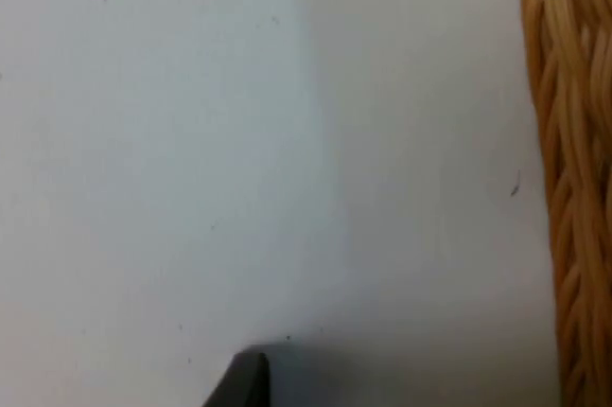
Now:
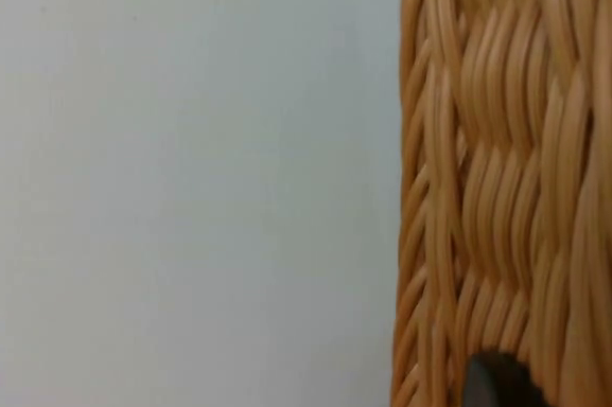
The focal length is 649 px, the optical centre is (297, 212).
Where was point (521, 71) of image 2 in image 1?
moved
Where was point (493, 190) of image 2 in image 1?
moved
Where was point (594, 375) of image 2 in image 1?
on the gripper
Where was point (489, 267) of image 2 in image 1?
moved
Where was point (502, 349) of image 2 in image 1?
moved
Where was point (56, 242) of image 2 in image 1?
out of view
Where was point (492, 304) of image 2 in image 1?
moved
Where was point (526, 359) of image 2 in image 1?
moved
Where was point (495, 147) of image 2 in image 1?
moved
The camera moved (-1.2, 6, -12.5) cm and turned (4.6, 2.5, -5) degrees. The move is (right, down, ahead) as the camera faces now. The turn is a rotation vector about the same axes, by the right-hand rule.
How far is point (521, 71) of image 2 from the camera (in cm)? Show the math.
Same point in image 1: it moved, so can't triangulate
Estimated depth ≈ 10.5 cm
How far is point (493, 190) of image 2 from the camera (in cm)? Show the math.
Same point in image 1: it moved, so can't triangulate
Estimated depth ≈ 11.3 cm
